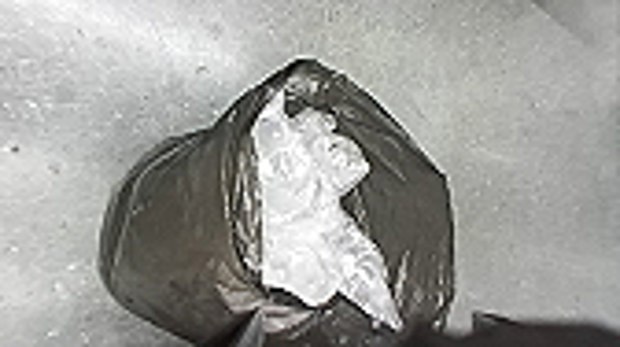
distance from camera to the black trash bag seen at 167,230	23 centimeters
true distance pixel 289,149 to the concrete floor seen at 518,138	90 centimeters
pixel 577,204 observed depth	112 centimeters
